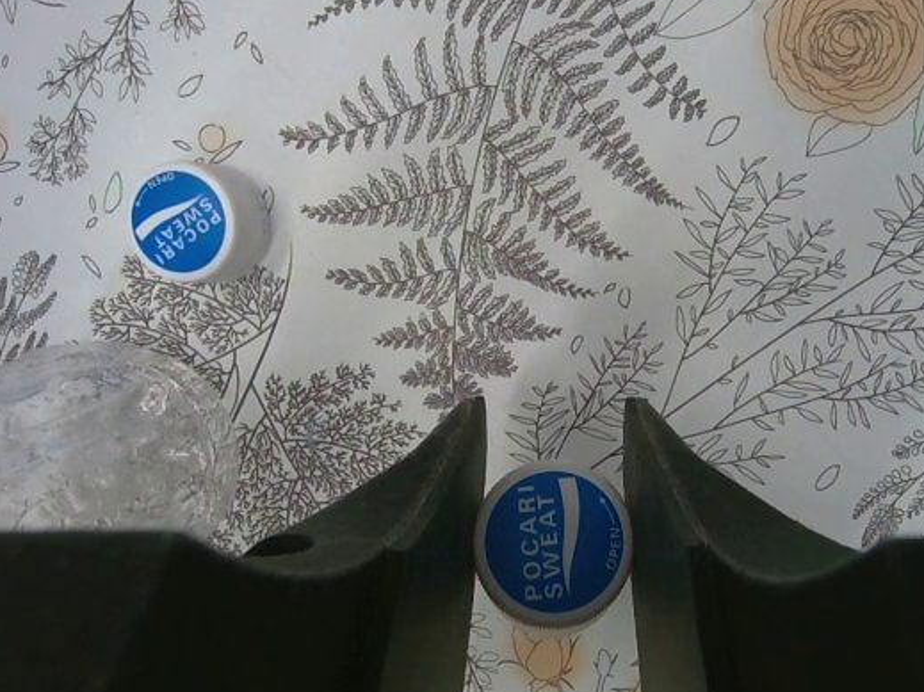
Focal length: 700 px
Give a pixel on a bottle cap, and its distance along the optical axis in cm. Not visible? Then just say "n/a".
<556, 548>, 11.7 centimeters
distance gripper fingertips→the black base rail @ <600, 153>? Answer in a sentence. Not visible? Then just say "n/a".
n/a
